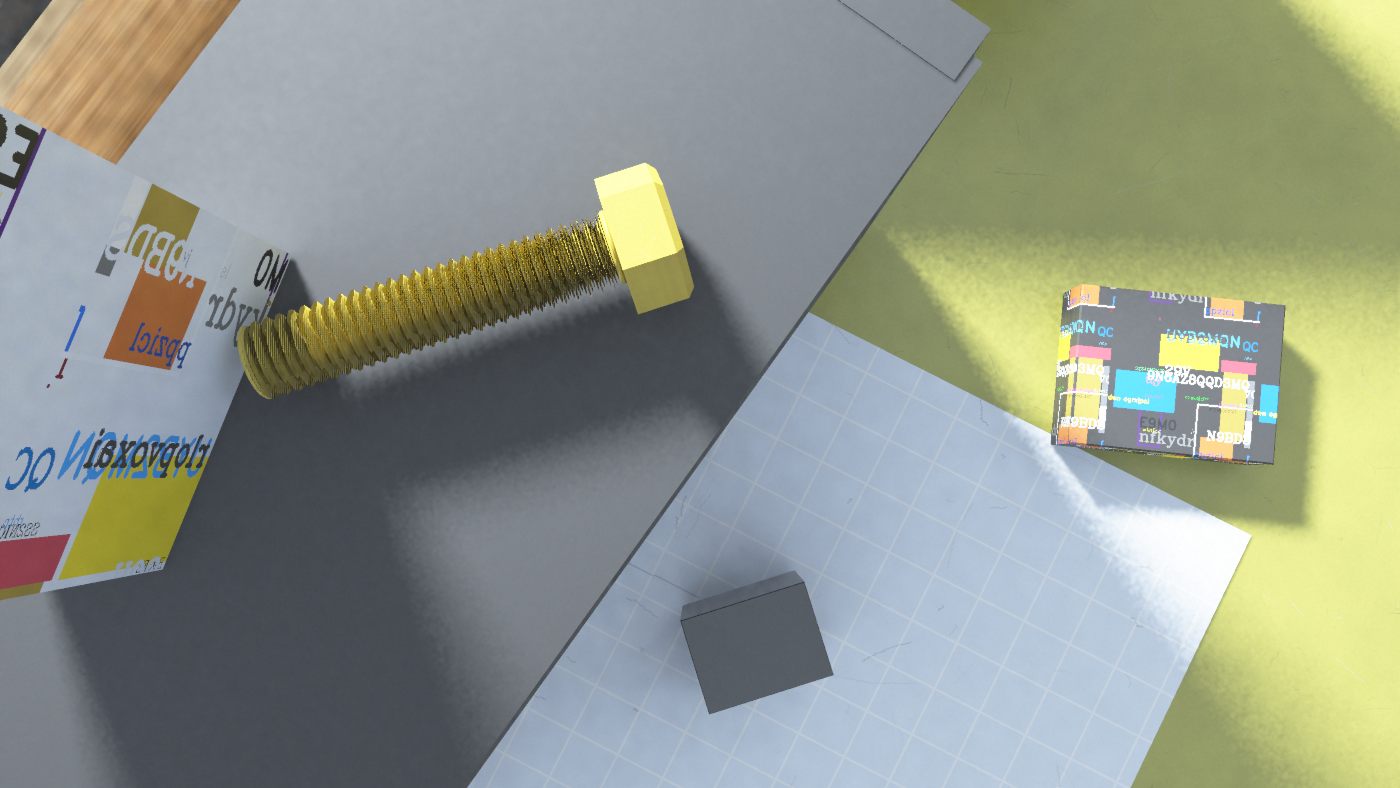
camera depth of the block located at (754,641) = 48.7 centimetres.
the box located at (1168,375) vs the bolt located at (478,290) nearer camera = The bolt.
foreground pick, the spot at pixel (739,636) vs the spot at pixel (714,128) = The spot at pixel (714,128).
true distance the box located at (1168,375) to the bolt located at (478,290) = 34.7 centimetres.
d(the block located at (754,641), the spot at pixel (1191,360)) = 22.8 centimetres.
3D dist the spot at pixel (714,128) to the spot at pixel (1052,189) = 29.0 centimetres.
est. distance the spot at pixel (948,135) to the spot at pixel (660,627) = 26.6 centimetres.
